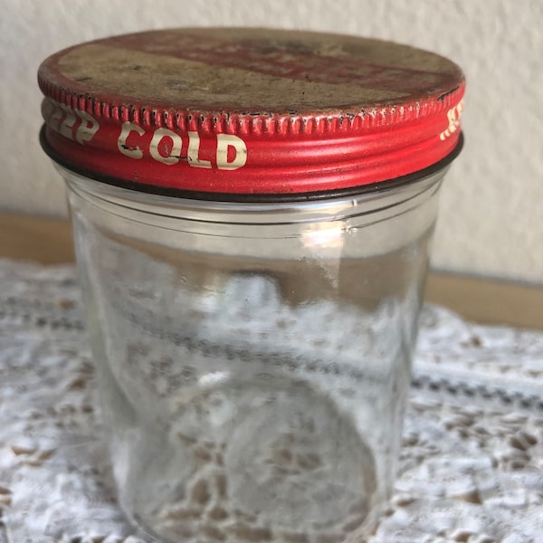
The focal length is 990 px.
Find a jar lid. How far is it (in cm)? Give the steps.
Position in the image: (248, 111)
Edges: (42, 108), (458, 111)
Apparent size = √((458 − 42)² + (111 − 108)²) = 416 px
Actual size ≈ 7.2 cm
Depth = focal length × actual size ÷ apparent size = 990 × 7.2 ÷ 416 = 17.1 cm
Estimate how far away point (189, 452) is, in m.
0.237
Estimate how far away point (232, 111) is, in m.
0.161
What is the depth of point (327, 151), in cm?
16.4
